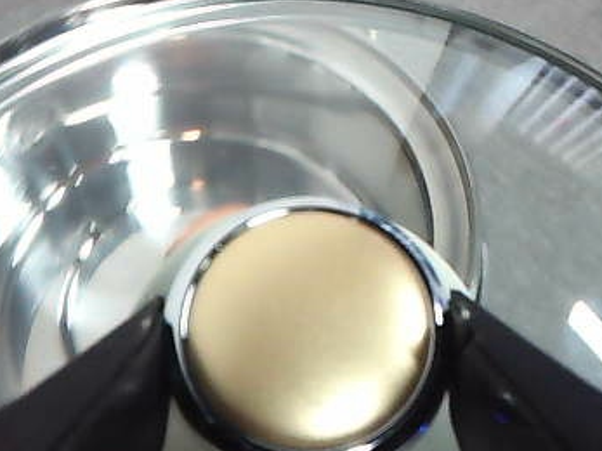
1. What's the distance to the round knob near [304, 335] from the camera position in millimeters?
113
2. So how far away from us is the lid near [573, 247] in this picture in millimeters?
468
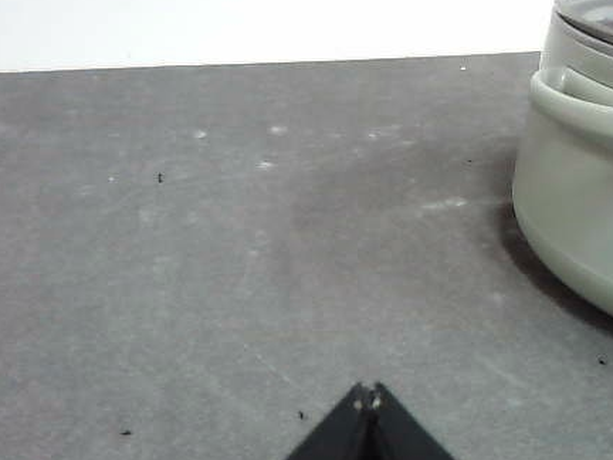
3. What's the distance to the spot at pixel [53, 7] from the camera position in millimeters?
676
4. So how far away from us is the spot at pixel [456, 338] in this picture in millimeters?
312
